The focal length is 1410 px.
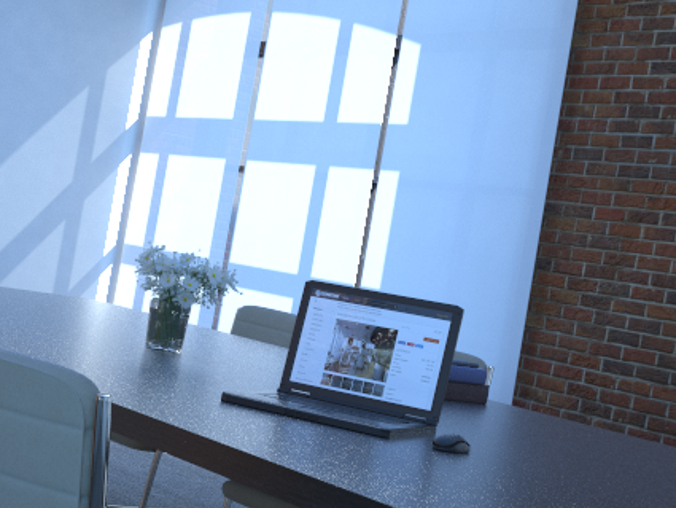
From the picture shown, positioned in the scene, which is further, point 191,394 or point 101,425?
point 191,394

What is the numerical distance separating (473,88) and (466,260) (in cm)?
86

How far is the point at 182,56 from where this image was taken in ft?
30.2

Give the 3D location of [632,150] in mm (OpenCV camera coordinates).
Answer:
(1296, -457, 6253)

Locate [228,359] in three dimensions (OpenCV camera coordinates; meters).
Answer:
(-0.33, 0.31, 4.19)

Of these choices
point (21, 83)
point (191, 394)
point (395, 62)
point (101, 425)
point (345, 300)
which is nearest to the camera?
point (101, 425)

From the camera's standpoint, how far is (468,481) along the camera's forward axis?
2.39m

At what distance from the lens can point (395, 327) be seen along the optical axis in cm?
315

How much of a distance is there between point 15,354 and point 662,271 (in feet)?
14.4

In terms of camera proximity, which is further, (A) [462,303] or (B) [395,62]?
(B) [395,62]

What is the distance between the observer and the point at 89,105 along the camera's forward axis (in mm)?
9303

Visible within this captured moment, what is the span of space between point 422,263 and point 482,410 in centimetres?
319

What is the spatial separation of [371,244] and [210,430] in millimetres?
5005

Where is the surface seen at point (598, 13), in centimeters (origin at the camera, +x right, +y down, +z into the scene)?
(120, -111, 652)

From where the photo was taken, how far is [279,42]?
8359mm

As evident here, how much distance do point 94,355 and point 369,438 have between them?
102 centimetres

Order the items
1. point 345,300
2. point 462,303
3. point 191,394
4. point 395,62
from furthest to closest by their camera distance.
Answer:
point 395,62, point 462,303, point 345,300, point 191,394

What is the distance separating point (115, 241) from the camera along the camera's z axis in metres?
9.52

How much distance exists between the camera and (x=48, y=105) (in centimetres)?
912

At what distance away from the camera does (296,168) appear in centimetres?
804

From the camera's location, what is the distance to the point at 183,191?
8.95 m

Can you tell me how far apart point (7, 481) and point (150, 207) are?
7280 millimetres

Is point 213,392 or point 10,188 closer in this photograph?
point 213,392
